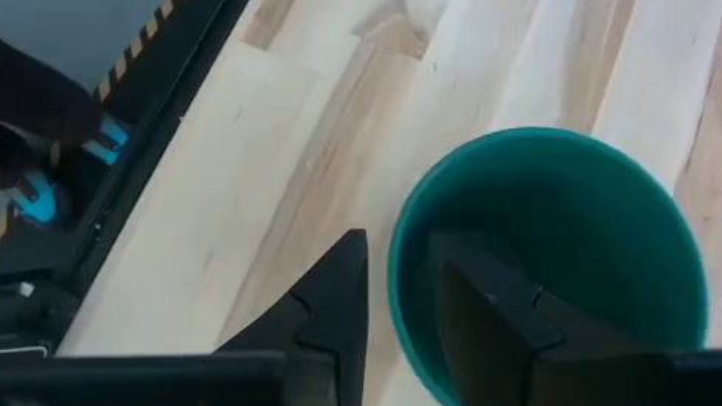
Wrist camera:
| the green cup at <607, 236> left-right relation to gripper | Right |
| the green cup at <607, 236> forward separation from fingertips along the tool axis | 2.8 cm |
